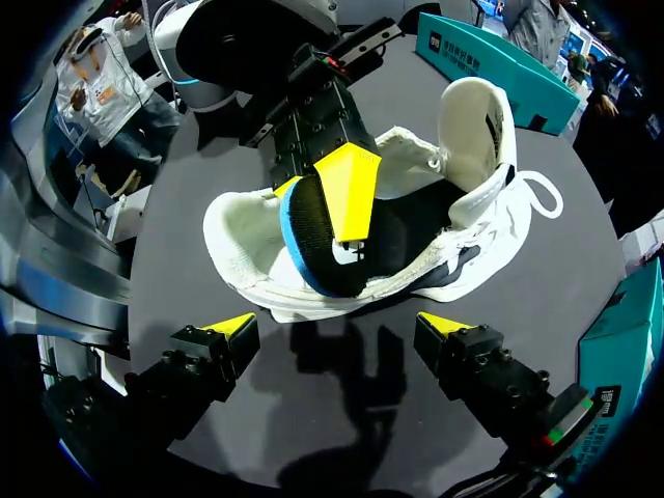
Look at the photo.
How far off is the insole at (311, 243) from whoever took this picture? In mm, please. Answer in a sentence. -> Along the camera's viewing axis, the insole at (311, 243) is 86 millimetres out.
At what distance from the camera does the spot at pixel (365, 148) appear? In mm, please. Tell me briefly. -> The spot at pixel (365, 148) sits 87 millimetres from the camera.
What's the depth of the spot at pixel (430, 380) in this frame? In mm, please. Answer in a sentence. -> The spot at pixel (430, 380) lies at roughly 156 millimetres from the camera.
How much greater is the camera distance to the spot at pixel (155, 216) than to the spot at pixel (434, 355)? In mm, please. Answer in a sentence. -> With the spot at pixel (434, 355) set to zero depth, the spot at pixel (155, 216) sits at 160 millimetres.
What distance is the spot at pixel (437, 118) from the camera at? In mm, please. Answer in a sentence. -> The spot at pixel (437, 118) appears at a camera distance of 291 millimetres.
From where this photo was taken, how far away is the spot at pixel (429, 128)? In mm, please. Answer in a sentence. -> Seen from the camera, the spot at pixel (429, 128) lies at a depth of 281 millimetres.
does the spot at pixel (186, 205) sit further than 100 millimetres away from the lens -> Yes
